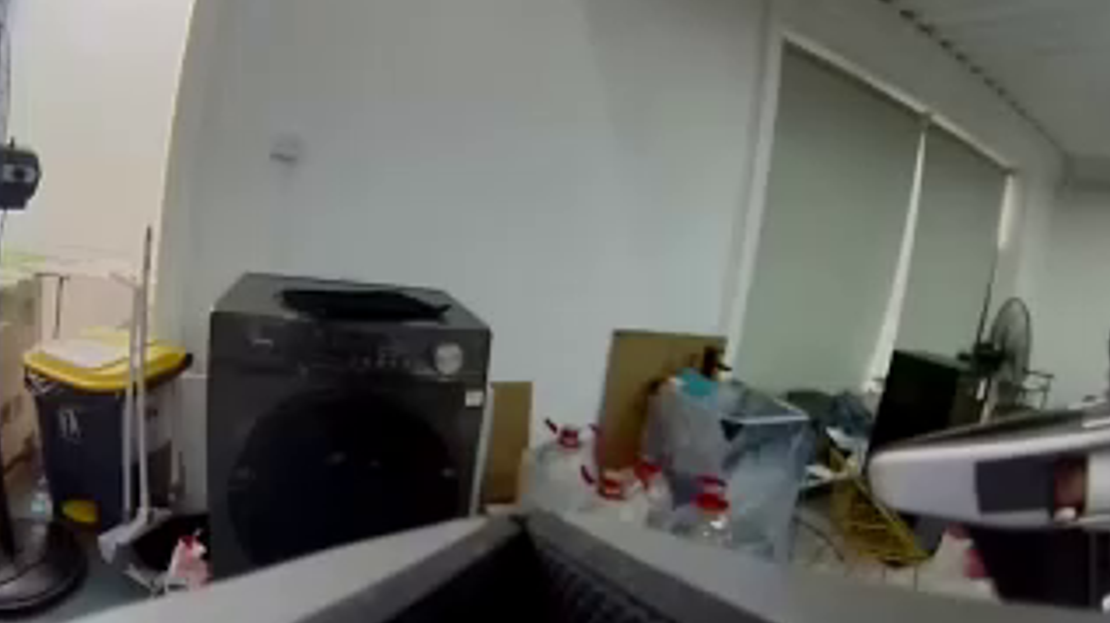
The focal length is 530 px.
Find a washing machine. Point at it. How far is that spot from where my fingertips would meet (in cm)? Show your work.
Where the fingertips would meet: at (540, 507), depth ≈ 11.0 cm
Washing machine: at (344, 418), depth ≈ 104.9 cm
Ahead = object depth − fingertip depth = 104.9 − 11.0 = 93.9 cm
Right of the fingertips ≈ -33.9 cm
Down from the fingertips ≈ 26.6 cm
Total distance = √(ahead² + right² + down²) = √(93.9² + (-33.9)² + 26.6²) = 103.3 cm
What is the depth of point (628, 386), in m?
2.159
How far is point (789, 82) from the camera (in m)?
2.502
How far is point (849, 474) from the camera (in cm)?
185.7
